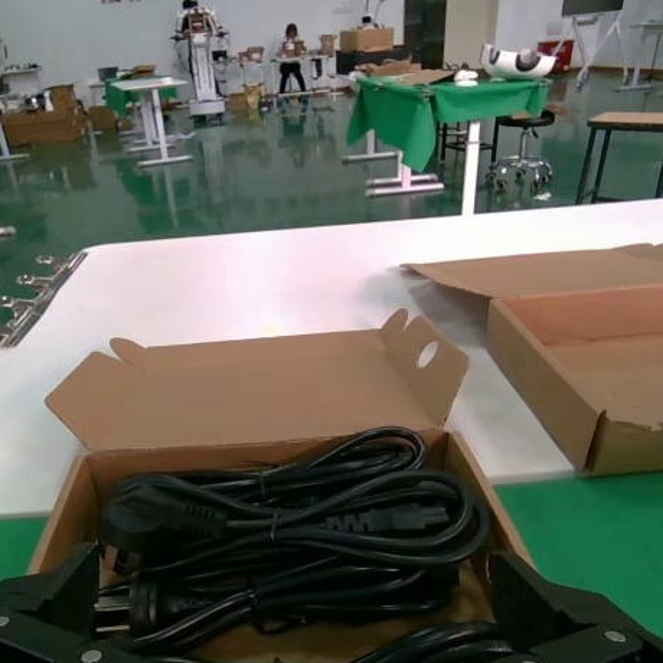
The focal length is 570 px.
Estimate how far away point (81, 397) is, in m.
0.414
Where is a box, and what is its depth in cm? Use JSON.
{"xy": [361, 39], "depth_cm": 429.9}
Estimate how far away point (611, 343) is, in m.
0.488
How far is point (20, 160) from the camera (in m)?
5.979
